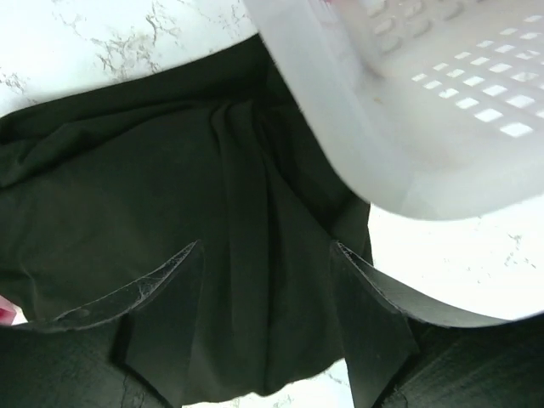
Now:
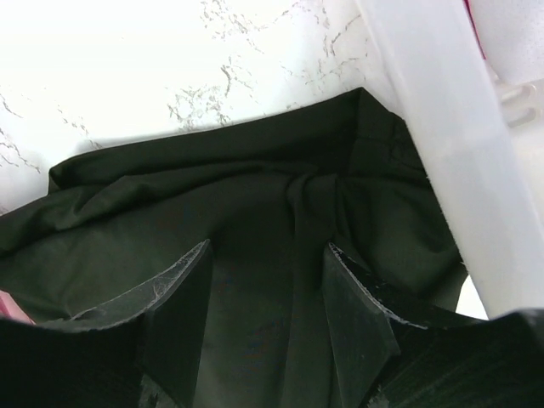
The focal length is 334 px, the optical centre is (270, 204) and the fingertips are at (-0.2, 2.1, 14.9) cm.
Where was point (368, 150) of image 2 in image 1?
[279, 79]
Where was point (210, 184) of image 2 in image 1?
[146, 122]
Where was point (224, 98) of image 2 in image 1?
[152, 46]
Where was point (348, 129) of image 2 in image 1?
[262, 66]
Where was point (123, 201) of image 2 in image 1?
[66, 147]
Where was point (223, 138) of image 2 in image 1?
[155, 84]
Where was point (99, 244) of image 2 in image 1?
[47, 193]
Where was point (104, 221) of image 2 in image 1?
[50, 168]
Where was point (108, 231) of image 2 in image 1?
[55, 179]
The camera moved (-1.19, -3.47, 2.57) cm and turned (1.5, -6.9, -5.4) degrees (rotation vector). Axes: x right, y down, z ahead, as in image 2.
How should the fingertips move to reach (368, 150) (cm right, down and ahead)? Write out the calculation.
Match in image 1: (279, 79)
Lens distortion: small
Corrected for the turn = (279, 79) rotated by (-1.5, 6.9, 5.4) degrees = (331, 91)
Shift in y = 91 - 150 = -59 px
Pixels from centre = 91 - 204 = -113 px
Depth = (focal length × move down - pixels from centre × move ahead) / shift = (334 × (-3.47) - (-113) × 2.57) / (-59) = (-1158.98 - (-290.41)) / (-59) = -868.57 / (-59) = 14.7 cm
Right of the camera = (x - centre x) × depth / focal length = (368 - 270) × 14.7 / 334 = 4.3 cm
Down from the camera = (y - centre y) × depth / focal length = (150 - 204) × 14.7 / 334 = -2.4 cm
From the fingertips = (right, down, depth) - fingertips = (4.3, -2.4, 14.7) - (-0.2, 2.1, 14.9) = (4.5, -4.5, -0.2) cm
If I closed now, would that point be between the fingertips? no
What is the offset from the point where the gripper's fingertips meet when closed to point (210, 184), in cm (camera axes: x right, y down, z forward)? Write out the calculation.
Match in image 1: (146, 122)
Lens distortion: small
Corrected for the turn = (146, 122) rotated by (-1.5, 6.9, 5.4) degrees = (198, 125)
Shift in y = 125 - 184 = -59 px
Pixels from centre = 125 - 204 = -79 px
Depth = (focal length × move down - pixels from centre × move ahead) / shift = (334 × (-3.47) - (-79) × 2.57) / (-59) = (-1158.98 - (-203.03)) / (-59) = -955.95 / (-59) = 16.2 cm
Right of the camera = (x - centre x) × depth / focal length = (210 - 270) × 16.2 / 334 = -2.9 cm
Down from the camera = (y - centre y) × depth / focal length = (184 - 204) × 16.2 / 334 = -1.0 cm
From the fingertips = (right, down, depth) - fingertips = (-2.9, -1.0, 16.2) - (-0.2, 2.1, 14.9) = (-2.7, -3.1, 1.3) cm
If I closed now, would that point be between the fingertips? no
